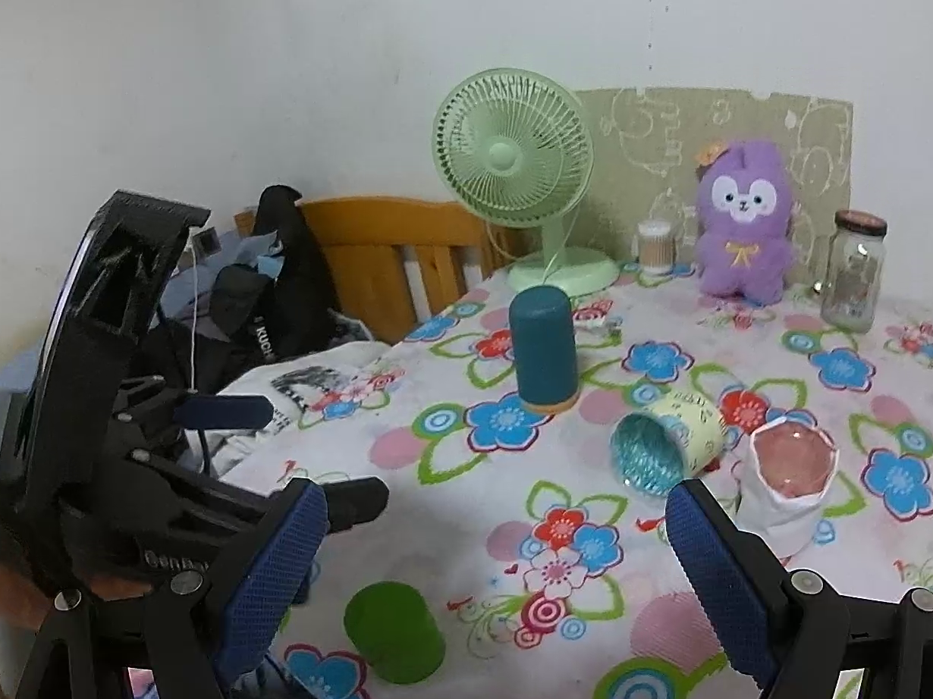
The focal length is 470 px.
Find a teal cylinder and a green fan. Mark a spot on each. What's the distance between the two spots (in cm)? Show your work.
Teal cylinder: at (542, 317), depth ≈ 38.6 cm
Green fan: at (513, 142), depth ≈ 51.8 cm
Difference across the image ≈ 22.5 cm
Depth difference = 51.8 - 38.6 = 13.2 cm
Straight-line distance = √(difference across the image² + depth difference²) = √(22.5² + 13.2²) = 26.1 cm
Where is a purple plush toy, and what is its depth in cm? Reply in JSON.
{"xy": [745, 197], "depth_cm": 52.2}
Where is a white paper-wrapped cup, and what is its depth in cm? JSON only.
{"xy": [786, 522], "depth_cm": 23.0}
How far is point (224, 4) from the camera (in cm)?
86.9
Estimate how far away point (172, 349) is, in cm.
97.6
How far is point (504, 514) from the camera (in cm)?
33.8
